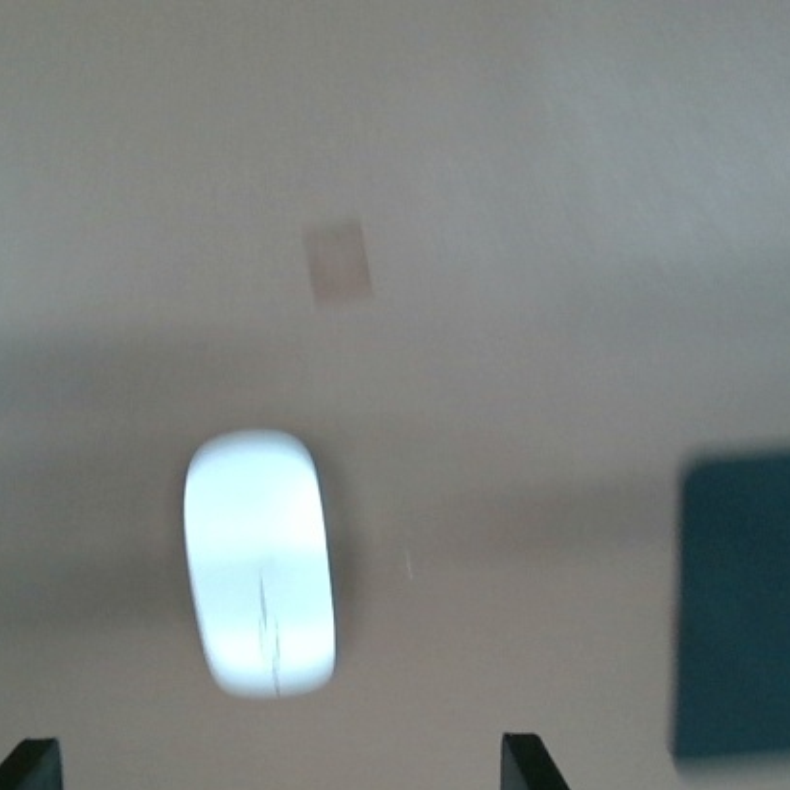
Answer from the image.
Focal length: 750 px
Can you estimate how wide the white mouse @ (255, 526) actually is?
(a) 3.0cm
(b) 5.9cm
b
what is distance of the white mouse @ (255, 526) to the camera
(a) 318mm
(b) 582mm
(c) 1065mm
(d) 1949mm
a
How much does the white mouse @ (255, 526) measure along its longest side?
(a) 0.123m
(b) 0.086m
a
